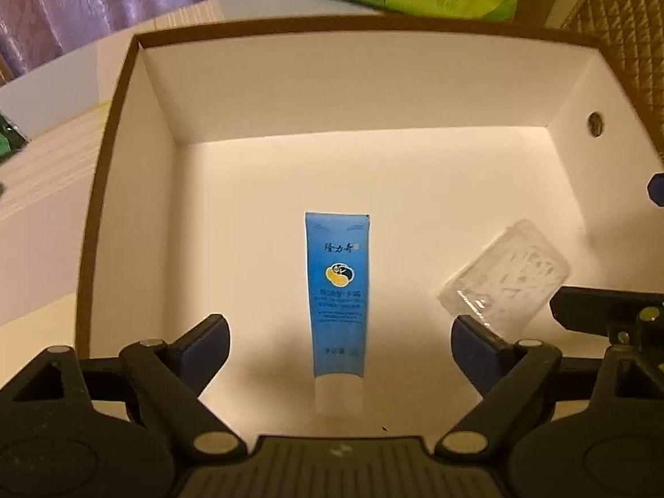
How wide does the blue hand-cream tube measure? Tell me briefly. 0.036 meters
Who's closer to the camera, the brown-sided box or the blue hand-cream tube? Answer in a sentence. The brown-sided box is the nearer one.
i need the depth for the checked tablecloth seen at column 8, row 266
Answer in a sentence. It's 0.258 meters away.
